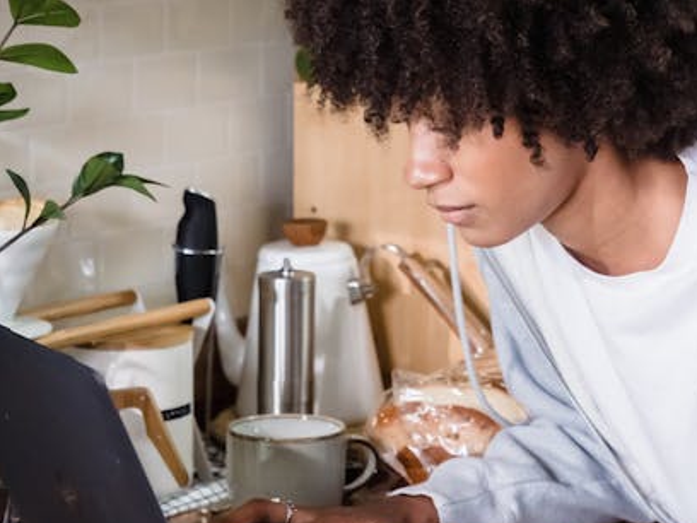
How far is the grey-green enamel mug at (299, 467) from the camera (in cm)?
204.9
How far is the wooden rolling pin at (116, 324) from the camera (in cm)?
213.1
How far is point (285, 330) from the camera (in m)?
2.266
